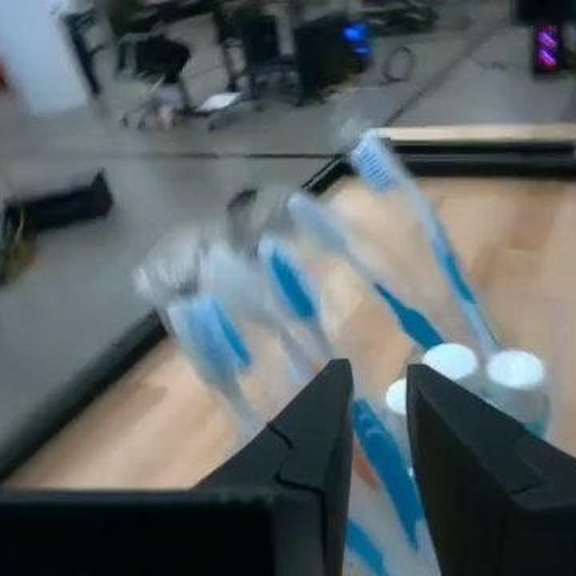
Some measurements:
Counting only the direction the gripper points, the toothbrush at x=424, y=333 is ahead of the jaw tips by 26.2 centimetres.
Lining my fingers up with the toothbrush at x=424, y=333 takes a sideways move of 6.0 centimetres to the right.
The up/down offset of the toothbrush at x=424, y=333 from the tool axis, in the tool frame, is 10.7 centimetres down.
